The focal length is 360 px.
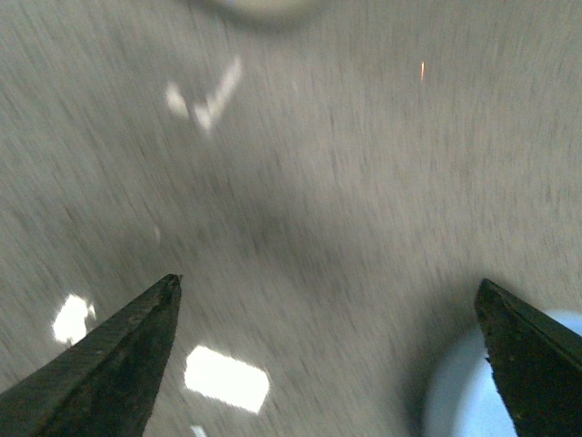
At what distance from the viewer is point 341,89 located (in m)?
0.244

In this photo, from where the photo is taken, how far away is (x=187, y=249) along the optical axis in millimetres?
191

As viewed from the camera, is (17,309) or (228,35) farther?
(228,35)

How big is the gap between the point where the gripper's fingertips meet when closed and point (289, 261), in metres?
0.108

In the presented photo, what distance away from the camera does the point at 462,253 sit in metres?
0.253

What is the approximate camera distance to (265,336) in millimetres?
196

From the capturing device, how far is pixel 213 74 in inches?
8.36

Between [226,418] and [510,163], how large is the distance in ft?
0.903

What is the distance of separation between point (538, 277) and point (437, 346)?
0.361ft

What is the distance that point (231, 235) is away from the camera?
200mm

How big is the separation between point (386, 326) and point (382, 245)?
5.0cm

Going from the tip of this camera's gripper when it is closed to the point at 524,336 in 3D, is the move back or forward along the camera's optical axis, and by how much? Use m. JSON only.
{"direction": "back", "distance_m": 0.019}

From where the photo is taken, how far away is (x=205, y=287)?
0.190 m

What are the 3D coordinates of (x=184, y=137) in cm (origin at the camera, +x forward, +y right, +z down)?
(20.1, -5.9, -4.8)

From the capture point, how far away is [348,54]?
252 millimetres

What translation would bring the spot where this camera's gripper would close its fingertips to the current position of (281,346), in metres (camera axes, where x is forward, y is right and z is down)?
(0.096, -0.015, 0.048)

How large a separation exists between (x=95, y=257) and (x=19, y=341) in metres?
0.047

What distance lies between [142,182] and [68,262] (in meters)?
0.052

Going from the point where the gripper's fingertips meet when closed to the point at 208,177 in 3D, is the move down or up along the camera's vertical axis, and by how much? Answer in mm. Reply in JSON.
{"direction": "up", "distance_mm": 44}

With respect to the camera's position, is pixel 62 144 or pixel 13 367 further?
pixel 62 144

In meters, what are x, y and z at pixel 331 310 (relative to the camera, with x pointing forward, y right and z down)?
(0.212, 0.024, 0.051)

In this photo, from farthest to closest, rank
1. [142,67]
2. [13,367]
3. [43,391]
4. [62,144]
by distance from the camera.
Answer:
1. [142,67]
2. [62,144]
3. [13,367]
4. [43,391]

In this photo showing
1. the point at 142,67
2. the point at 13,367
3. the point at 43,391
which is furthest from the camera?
the point at 142,67

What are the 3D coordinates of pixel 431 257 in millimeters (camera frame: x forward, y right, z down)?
(244, 95, 22)

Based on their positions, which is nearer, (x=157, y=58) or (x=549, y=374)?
(x=549, y=374)

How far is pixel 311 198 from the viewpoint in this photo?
22.1 cm

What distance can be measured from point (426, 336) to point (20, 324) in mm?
220
